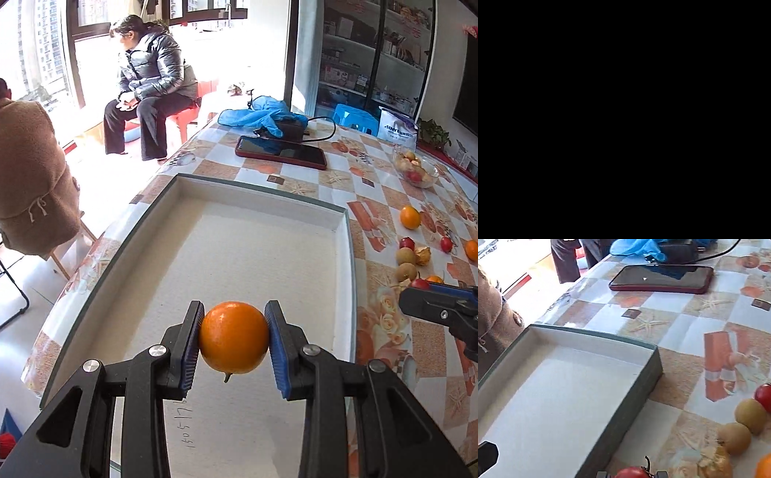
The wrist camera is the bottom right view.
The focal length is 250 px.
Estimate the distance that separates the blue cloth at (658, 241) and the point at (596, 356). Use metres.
0.256 m
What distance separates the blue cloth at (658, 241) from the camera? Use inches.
16.0 in
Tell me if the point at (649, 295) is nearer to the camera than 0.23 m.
no
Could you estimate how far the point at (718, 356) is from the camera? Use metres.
0.243 m
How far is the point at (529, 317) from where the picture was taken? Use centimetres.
166.9 cm
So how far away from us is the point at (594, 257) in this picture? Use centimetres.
125.6 cm
